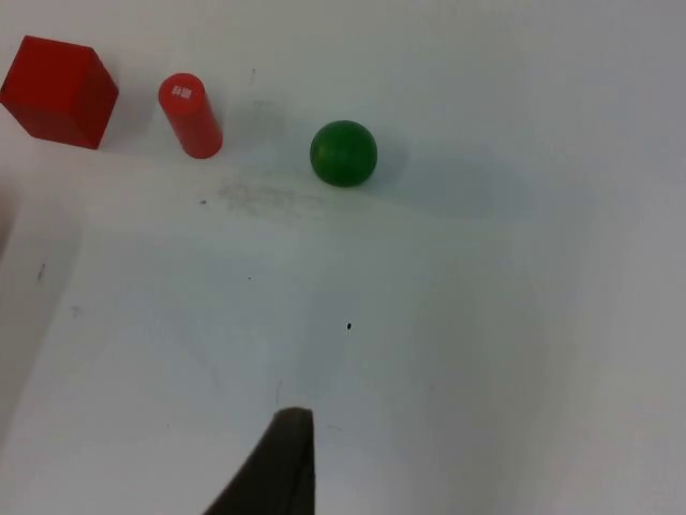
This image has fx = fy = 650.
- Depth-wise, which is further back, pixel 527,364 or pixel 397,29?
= pixel 397,29
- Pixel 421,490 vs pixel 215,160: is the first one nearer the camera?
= yes
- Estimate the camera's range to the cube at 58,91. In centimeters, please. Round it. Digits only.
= 41
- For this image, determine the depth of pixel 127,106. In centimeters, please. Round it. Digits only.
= 47
